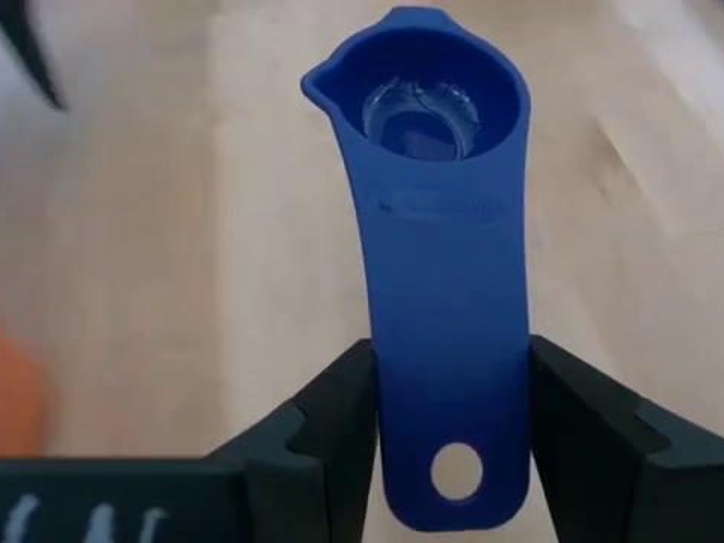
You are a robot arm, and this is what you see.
What is the distance between the small dark blue cup at pixel (438,257) and the spot at (598,361), measured point to point in millimetres?
That's roughly 106 millimeters.
is the small dark blue cup at pixel (438,257) further away than 200 millimeters from cam
Return a boolean.
false
which one closer to camera, the spot at (457,397) or the spot at (570,484)?
The spot at (570,484).
Tell me if the spot at (42,148) is beyond 600 millimeters from the camera. Return a boolean.
false
If you stretched a string from the spot at (427,306) straight to the spot at (457,397), how long would it be in millimetres?
18 millimeters or so.
depth check: the spot at (598,361) beyond the spot at (714,134)? Return a boolean.
false
